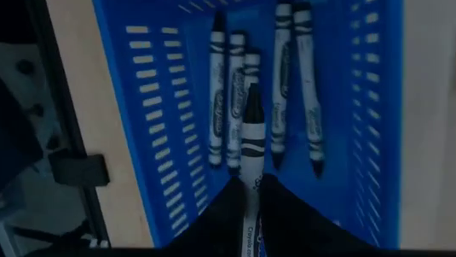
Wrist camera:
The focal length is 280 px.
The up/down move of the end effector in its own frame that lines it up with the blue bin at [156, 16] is 6 centimetres up.
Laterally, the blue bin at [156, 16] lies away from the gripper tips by 5 centimetres to the left.
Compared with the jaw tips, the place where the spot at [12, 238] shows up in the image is lower.
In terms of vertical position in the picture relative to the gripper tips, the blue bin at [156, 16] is further up.
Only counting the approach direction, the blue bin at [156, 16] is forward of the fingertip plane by 6 centimetres.
